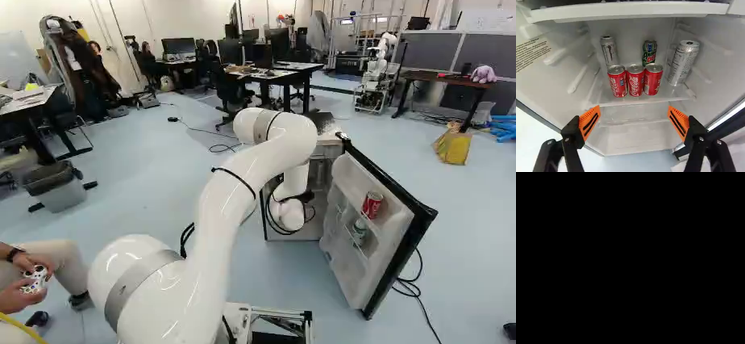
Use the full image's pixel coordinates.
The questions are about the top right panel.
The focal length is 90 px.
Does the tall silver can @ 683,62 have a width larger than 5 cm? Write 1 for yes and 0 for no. 1
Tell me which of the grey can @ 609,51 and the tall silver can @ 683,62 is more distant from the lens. grey can
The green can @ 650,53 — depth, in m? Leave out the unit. 0.392
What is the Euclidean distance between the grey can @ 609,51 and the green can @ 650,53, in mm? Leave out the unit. 180
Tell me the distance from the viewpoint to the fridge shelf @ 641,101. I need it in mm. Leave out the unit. 298
